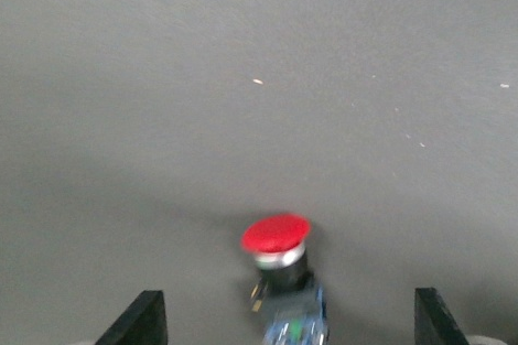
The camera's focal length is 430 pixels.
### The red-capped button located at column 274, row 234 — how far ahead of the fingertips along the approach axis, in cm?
About 7.4 cm

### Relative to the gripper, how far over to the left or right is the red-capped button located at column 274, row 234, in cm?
Left: 1.4 cm

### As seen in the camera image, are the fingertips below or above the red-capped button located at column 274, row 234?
Below

